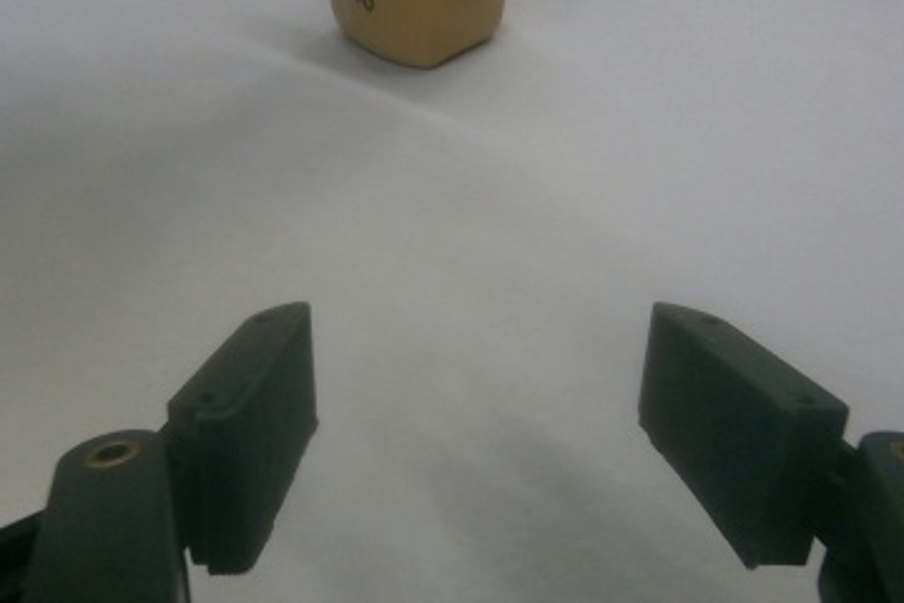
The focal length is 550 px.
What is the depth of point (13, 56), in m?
0.291
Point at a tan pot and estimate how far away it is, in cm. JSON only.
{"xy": [415, 31], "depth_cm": 23.3}
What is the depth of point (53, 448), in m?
0.141
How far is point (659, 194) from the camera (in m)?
0.185
